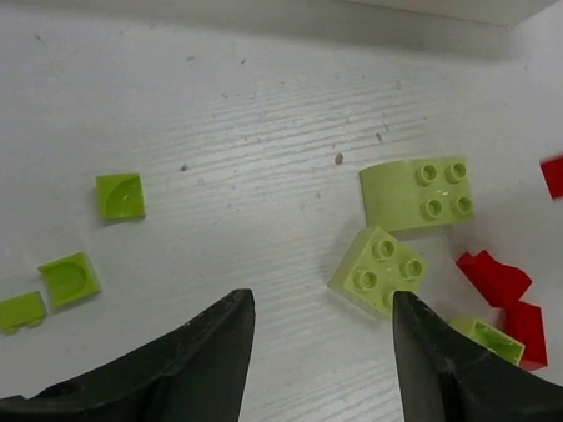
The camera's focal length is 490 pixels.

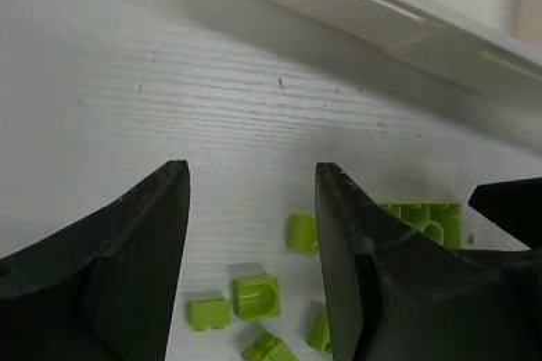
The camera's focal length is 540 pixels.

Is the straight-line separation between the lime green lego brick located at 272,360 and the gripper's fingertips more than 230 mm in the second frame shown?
no

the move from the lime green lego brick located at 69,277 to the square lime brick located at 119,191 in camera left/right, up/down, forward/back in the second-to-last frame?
15 mm to the right; 33 mm up; 7 mm forward

